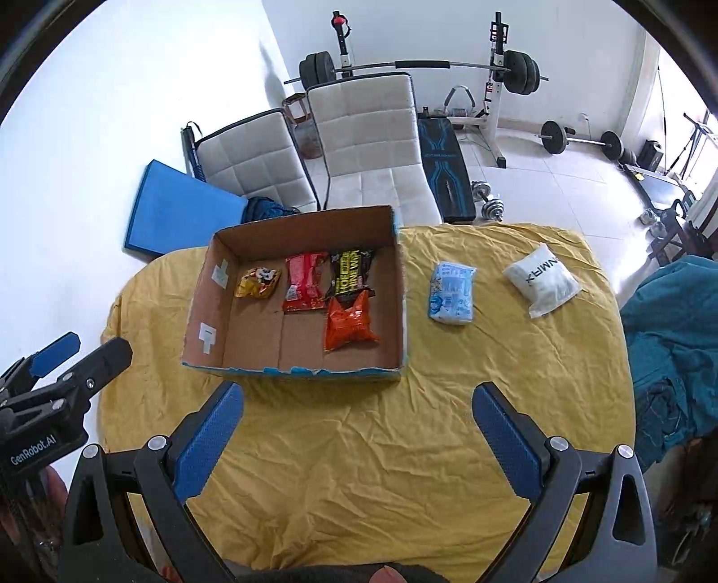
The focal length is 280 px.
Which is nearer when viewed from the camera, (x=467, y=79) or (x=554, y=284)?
(x=554, y=284)

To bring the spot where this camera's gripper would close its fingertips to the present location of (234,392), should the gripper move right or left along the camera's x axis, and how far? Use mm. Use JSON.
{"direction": "left", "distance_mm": 48}

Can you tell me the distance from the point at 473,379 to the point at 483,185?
4.595ft

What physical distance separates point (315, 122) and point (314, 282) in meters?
0.770

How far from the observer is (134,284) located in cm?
58.8

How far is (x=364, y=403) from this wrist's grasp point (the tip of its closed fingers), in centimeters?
30.0

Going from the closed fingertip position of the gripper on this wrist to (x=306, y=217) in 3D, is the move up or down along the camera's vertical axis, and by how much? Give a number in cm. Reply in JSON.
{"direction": "up", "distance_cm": 17.9}

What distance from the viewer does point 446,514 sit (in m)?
0.309

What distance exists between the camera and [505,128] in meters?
1.779

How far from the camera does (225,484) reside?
37.9cm

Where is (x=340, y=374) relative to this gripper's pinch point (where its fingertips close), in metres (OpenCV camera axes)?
(-0.013, 0.051, 0.213)

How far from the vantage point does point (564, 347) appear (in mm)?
367

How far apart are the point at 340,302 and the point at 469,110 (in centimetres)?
213.5

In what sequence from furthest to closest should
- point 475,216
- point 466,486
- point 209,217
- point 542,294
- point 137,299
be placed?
point 475,216 → point 209,217 → point 137,299 → point 542,294 → point 466,486

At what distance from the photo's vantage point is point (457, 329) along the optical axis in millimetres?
428

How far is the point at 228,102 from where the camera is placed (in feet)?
3.182

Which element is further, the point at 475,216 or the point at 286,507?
the point at 475,216

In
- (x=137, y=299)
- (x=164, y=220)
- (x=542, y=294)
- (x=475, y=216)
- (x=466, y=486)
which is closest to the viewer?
(x=466, y=486)

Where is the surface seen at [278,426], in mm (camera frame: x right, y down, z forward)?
(-116, 200, 413)

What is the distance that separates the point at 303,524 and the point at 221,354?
1.095 feet

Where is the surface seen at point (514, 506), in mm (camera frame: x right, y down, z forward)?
(252, 311, 284)

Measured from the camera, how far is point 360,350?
43.7 centimetres

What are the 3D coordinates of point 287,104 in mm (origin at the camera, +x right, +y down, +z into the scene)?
(-426, -1358, 1501)

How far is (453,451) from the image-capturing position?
1.143 ft

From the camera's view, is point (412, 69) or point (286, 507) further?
point (412, 69)

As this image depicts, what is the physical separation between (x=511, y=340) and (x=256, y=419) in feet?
1.459

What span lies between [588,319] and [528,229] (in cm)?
22.3
